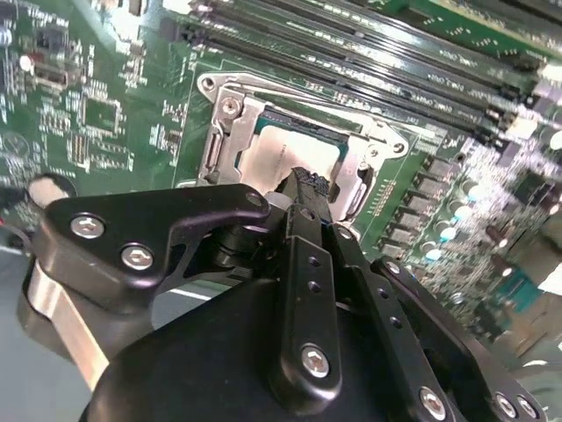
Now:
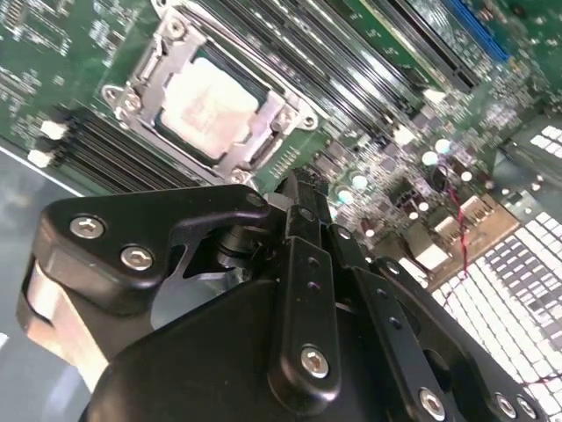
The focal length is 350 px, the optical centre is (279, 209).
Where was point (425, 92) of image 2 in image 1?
[541, 71]
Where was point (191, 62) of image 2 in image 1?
[257, 133]
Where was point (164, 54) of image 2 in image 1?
[227, 135]
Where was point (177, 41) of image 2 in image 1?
[236, 118]
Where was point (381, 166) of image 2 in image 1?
[495, 166]
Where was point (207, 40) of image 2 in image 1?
[266, 106]
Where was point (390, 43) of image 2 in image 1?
[485, 35]
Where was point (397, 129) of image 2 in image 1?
[512, 124]
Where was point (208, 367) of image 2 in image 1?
on the gripper
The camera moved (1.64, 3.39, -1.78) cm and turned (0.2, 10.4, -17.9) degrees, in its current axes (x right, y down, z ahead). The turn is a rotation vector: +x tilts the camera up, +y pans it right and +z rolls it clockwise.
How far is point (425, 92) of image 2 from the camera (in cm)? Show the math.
Match in image 1: (541, 71)
Lens distortion: small
With the camera's turn undone = (541, 71) rotated by (-0.2, -10.4, 17.9) degrees = (478, 156)
Shift in y = 156 - 92 = 64 px
Pixels from centre = 156 - 209 = -53 px
Depth = (focal length * move down - pixels from centre * move ahead) / shift = (350 * 3.39 - (-53) * (-1.78)) / 64 = (1186.5 - 94.34) / 64 = 1092.16 / 64 = 17.1 cm
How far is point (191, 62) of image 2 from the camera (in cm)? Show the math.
Match in image 1: (257, 133)
Lens distortion: small
With the camera's turn undone = (257, 133) rotated by (-0.2, -10.4, 17.9) degrees = (218, 119)
Shift in y = 119 - 62 = 57 px
Pixels from centre = 119 - 209 = -90 px
Depth = (focal length * move down - pixels from centre * move ahead) / shift = (350 * 3.39 - (-90) * (-1.78)) / 57 = (1186.5 - 160.2) / 57 = 1026.3 / 57 = 18.0 cm
